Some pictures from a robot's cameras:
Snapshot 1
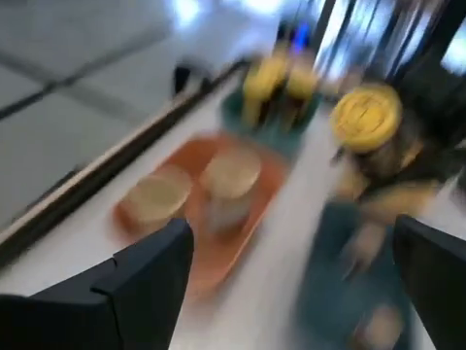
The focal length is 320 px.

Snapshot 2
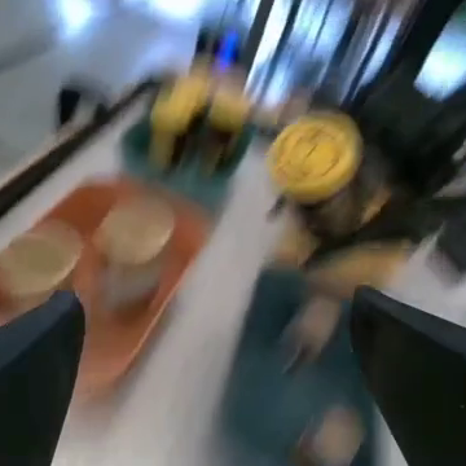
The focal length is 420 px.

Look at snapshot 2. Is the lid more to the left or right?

Right.

